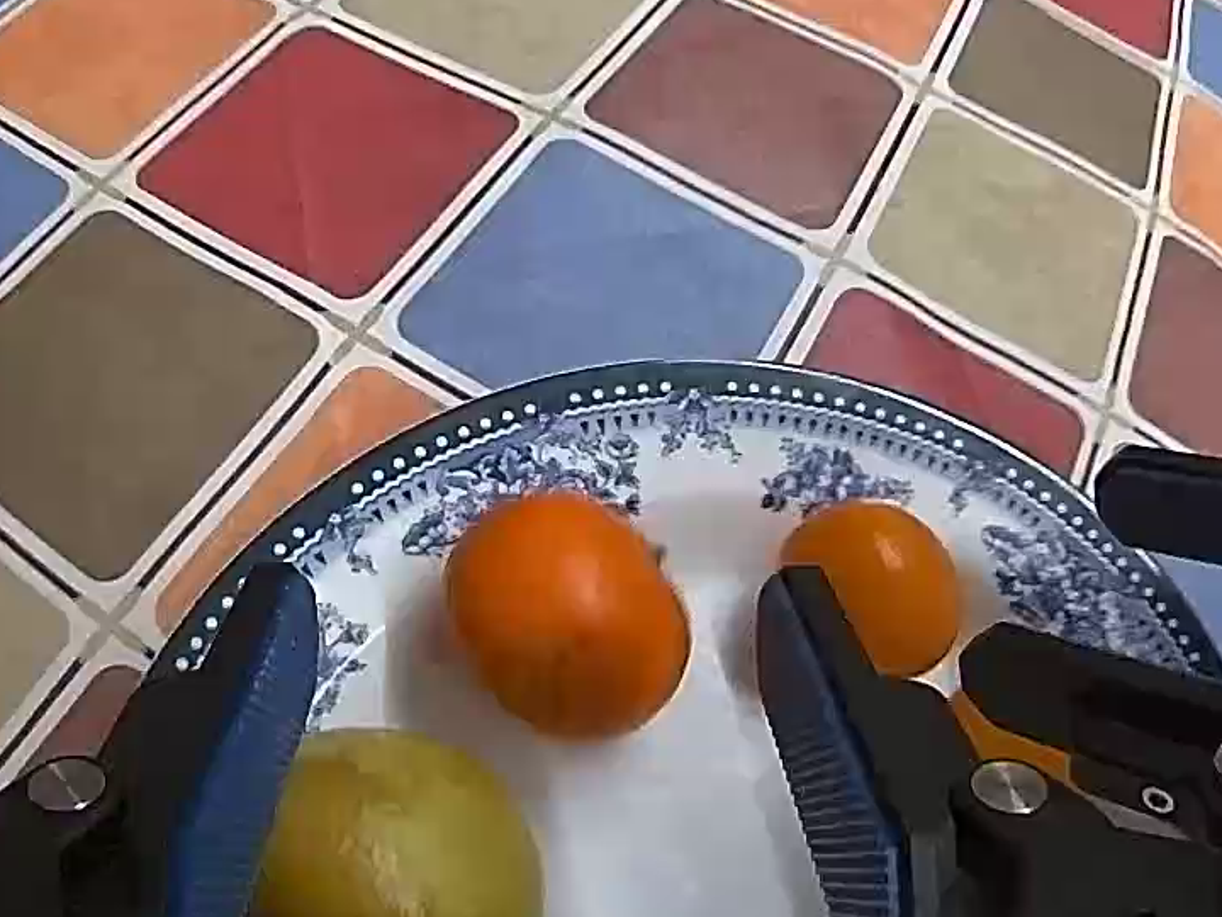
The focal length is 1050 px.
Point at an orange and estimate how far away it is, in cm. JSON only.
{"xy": [567, 610], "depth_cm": 14.6}
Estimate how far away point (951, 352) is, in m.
0.222
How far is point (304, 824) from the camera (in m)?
0.116
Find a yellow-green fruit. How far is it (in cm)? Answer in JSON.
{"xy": [391, 885], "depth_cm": 11.3}
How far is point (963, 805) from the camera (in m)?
0.076
